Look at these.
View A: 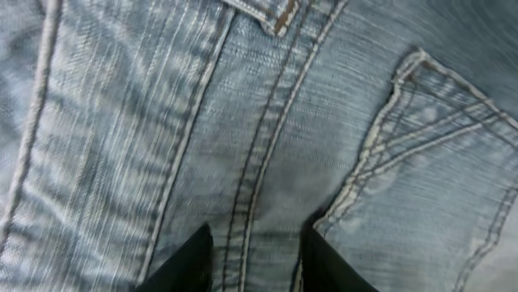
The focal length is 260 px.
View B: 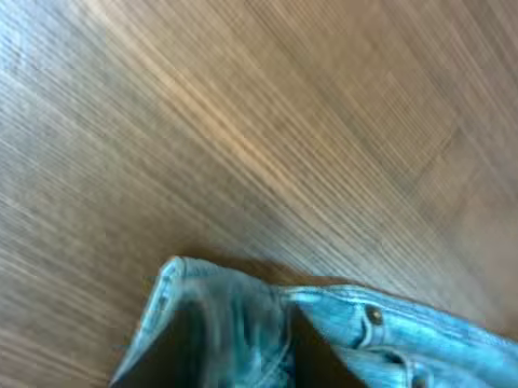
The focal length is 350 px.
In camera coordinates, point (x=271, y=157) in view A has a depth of 10 centimeters.
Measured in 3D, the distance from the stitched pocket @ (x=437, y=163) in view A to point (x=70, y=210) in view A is 15 centimeters.
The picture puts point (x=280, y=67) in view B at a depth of 14 centimeters.
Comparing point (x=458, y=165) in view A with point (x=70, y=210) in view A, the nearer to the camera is point (x=70, y=210) in view A.
